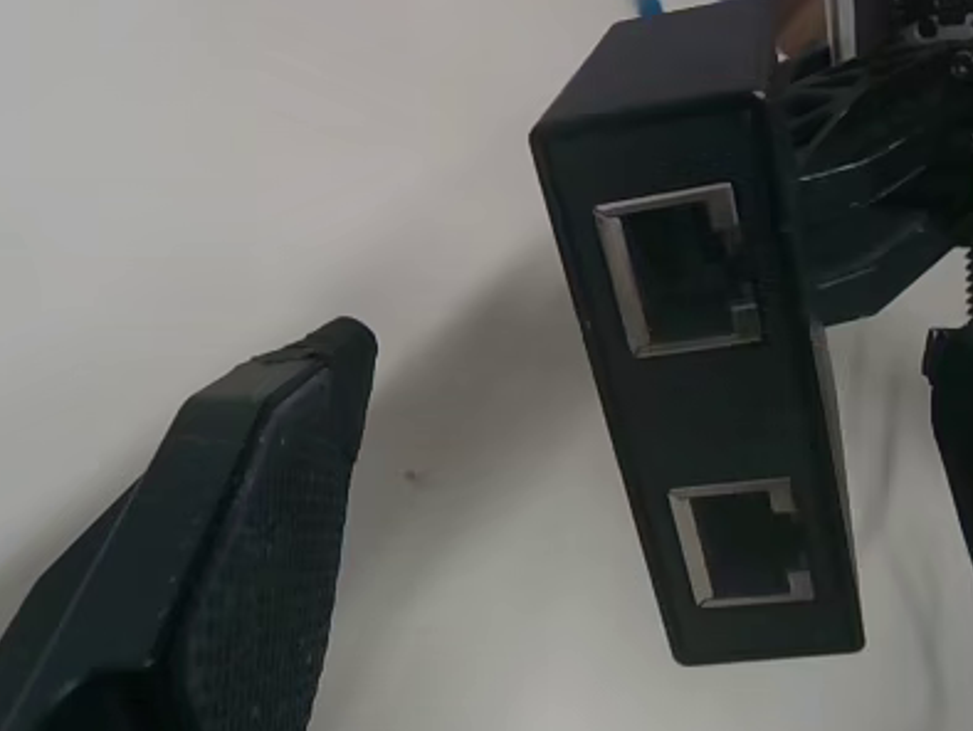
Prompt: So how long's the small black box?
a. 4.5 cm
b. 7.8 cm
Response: b

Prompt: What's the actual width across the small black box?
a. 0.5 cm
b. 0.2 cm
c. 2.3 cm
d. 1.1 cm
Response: c

